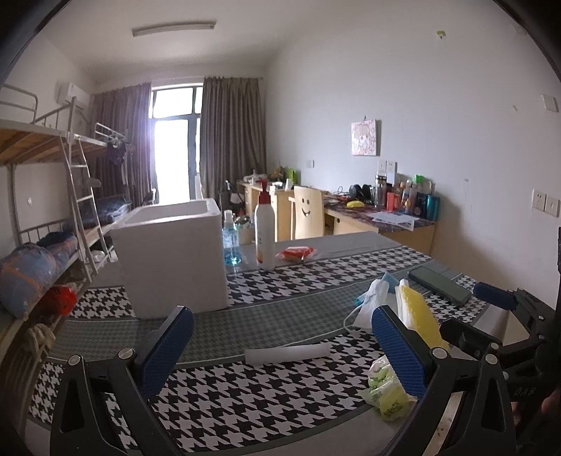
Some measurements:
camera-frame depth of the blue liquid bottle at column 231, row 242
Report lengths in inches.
about 19.3 inches
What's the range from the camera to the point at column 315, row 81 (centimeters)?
about 193.0 centimeters
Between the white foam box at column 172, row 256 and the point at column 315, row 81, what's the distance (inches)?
about 100.6 inches
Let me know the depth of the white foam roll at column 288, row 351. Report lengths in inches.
about 9.8 inches
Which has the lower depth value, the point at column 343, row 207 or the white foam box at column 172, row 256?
the white foam box at column 172, row 256
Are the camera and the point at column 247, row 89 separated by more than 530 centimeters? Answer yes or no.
no
